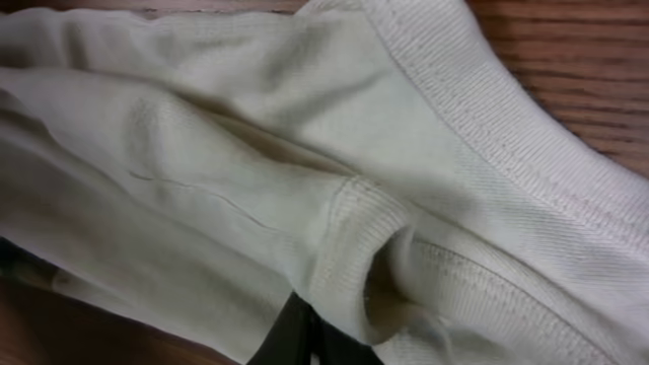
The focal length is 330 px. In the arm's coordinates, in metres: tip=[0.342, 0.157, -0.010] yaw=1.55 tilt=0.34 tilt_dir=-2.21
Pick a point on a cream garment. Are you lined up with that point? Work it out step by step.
Cream garment: pixel (206, 130)
Where the gripper would land: (322, 297)
Gap right in the image ≈ -0.034 m
Gap up in the image ≈ 0.048 m
Image right, in the arm's axes = (cos(yaw), sin(yaw)) = (cos(1.55), sin(1.55)) = (0.021, 1.000)
Image up, in the arm's axes = (-sin(yaw), cos(yaw)) = (-1.000, 0.021)
Move = gap right × image right + gap up × image up = -0.034 × (0.021, 1.000) + 0.048 × (-1.000, 0.021) = (-0.049, -0.033) m
Target = tip + move = (0.342, 0.157) + (-0.049, -0.033) = (0.293, 0.124) m
Distance to move = √((-0.049)² + (-0.033)²) = 0.059 m
Lined up (within 0.02 m)? 0.059 ≥ 0.02, so no
